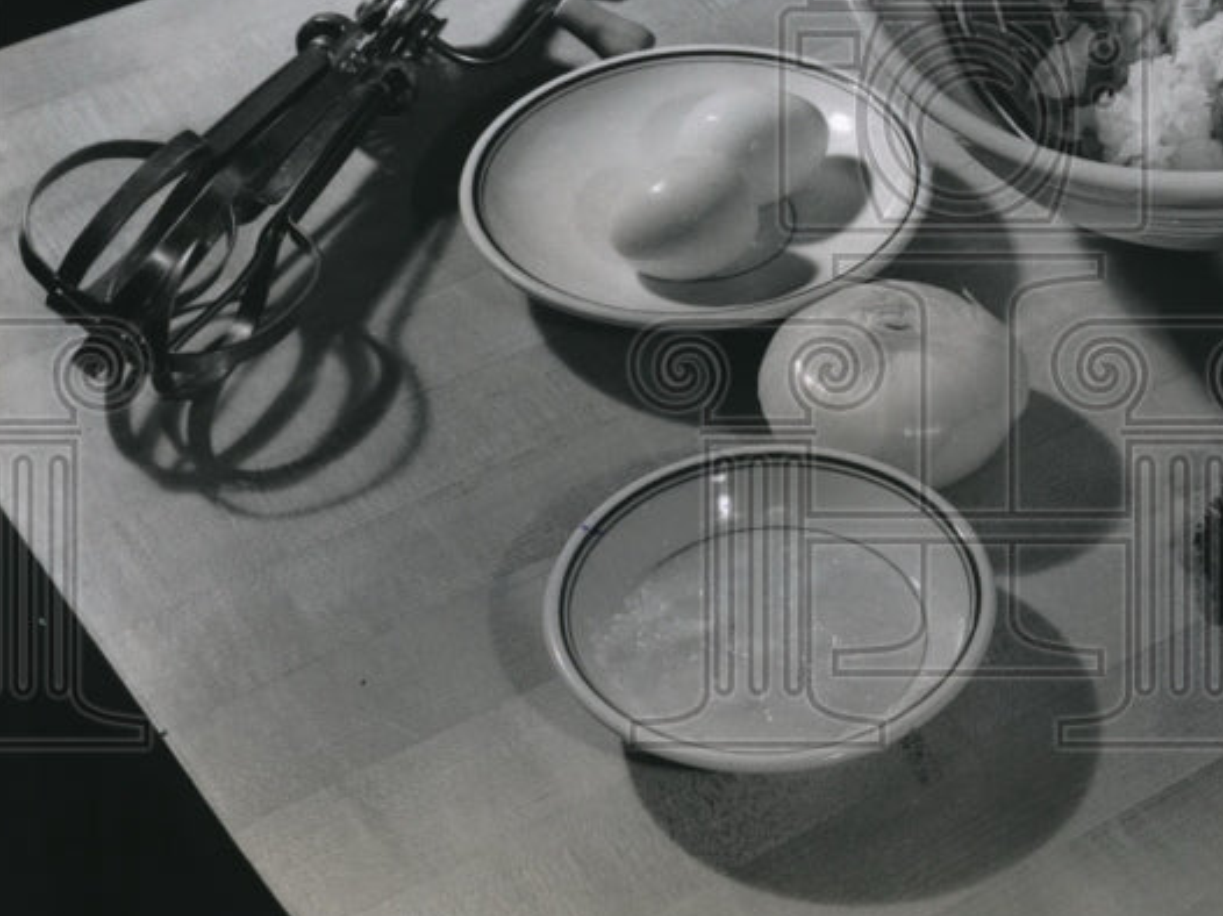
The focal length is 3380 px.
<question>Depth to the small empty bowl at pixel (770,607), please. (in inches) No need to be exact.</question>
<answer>~40 inches</answer>
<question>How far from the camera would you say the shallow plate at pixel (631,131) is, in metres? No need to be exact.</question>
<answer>~1.16 metres</answer>
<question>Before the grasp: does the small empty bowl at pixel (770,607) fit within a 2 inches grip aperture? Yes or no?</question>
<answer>no</answer>
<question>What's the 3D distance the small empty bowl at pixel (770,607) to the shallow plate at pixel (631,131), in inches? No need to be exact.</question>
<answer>~8 inches</answer>
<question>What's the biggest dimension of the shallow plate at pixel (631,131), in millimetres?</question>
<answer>~155 millimetres</answer>
